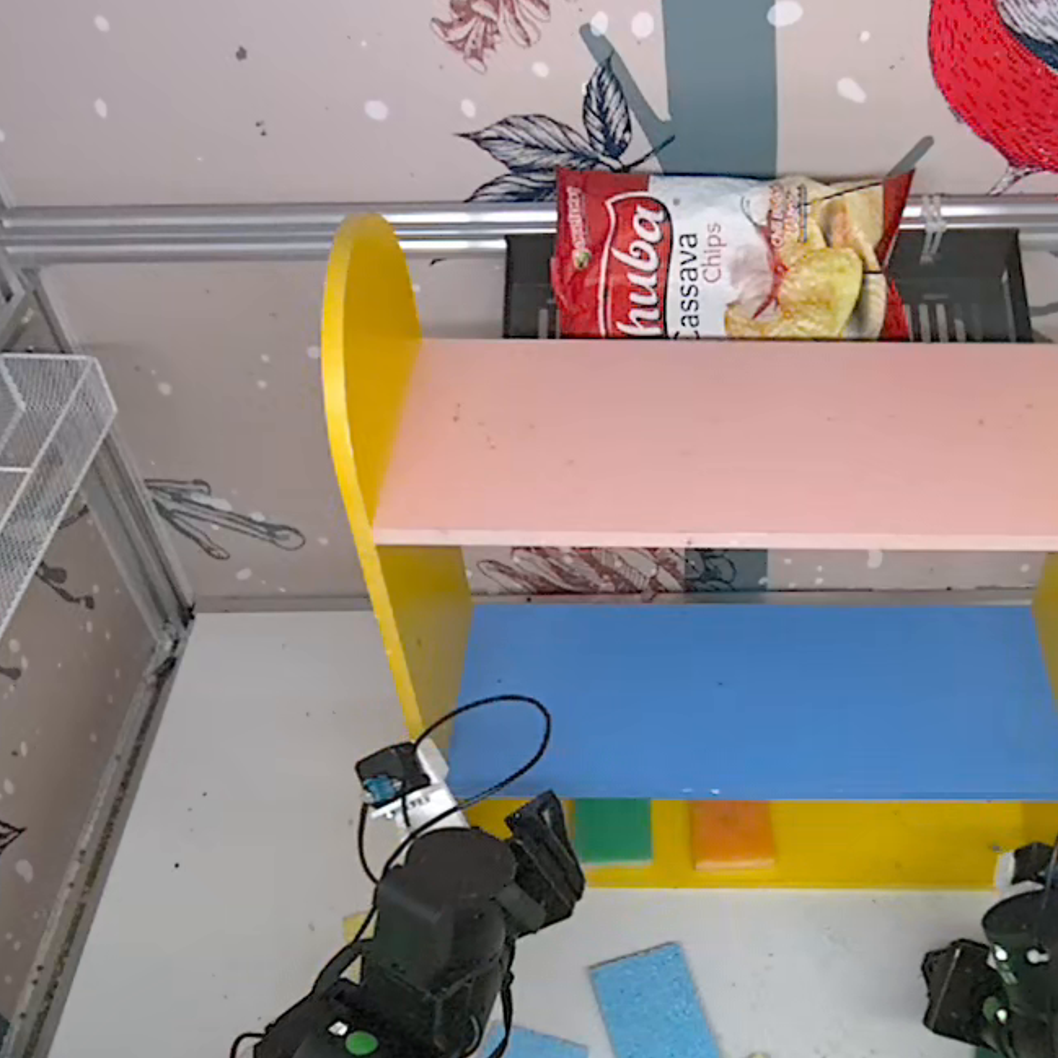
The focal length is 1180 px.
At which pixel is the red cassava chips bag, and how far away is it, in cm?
(641, 256), 88.3 cm
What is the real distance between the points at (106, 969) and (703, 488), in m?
0.655
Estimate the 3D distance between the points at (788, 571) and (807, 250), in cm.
43.5
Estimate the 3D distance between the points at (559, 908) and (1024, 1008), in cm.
29.0
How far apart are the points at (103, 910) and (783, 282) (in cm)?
76.7
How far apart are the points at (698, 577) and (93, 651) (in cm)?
60.2
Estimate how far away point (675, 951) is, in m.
0.968
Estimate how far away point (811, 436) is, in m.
0.769
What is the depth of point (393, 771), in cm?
69.4
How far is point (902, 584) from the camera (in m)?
1.265
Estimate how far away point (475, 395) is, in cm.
79.4
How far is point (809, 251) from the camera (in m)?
0.874
